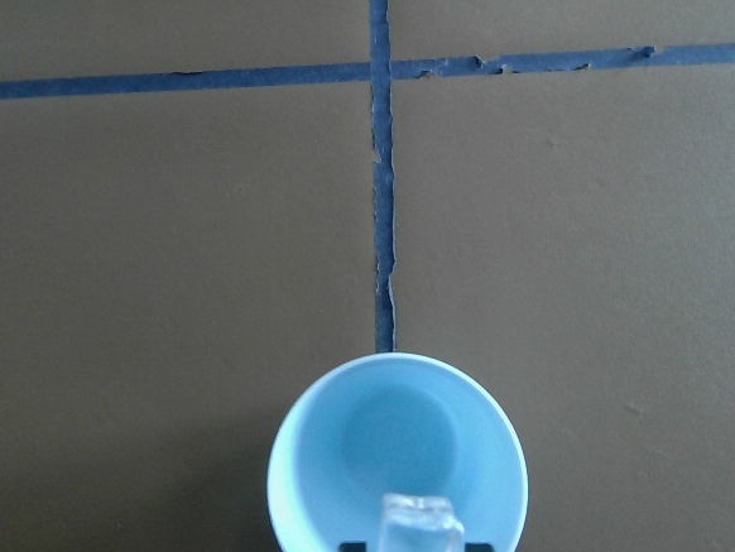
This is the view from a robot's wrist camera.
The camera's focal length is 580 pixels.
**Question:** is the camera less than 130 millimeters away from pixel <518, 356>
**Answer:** no

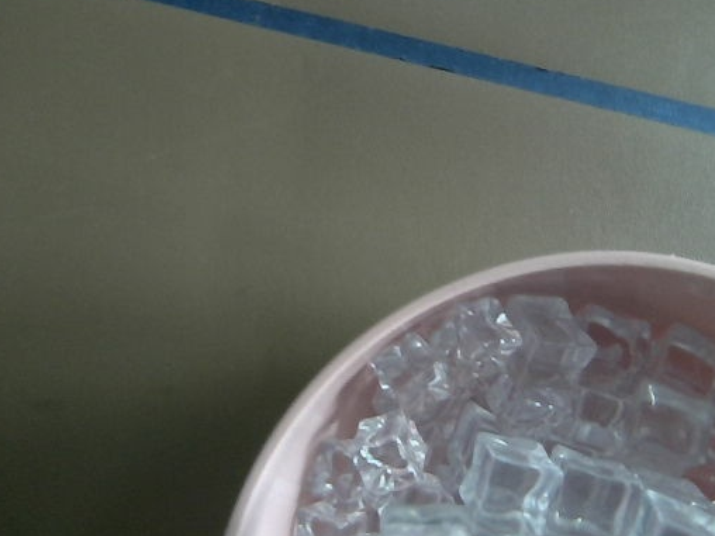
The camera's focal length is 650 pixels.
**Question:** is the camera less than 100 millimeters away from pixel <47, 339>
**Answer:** no

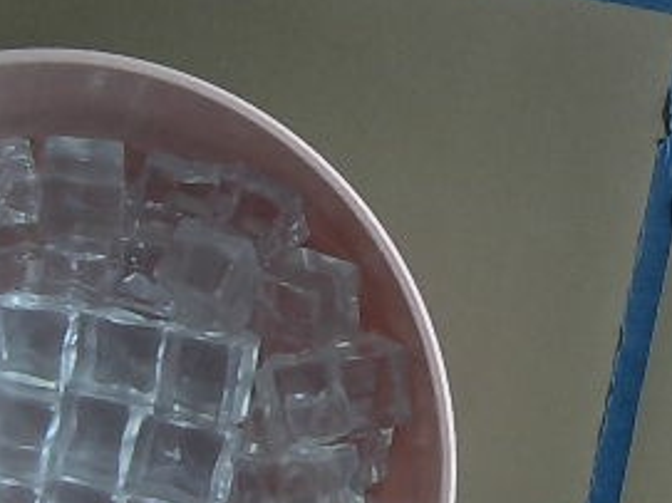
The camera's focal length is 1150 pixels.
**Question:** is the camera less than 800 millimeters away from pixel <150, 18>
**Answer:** yes

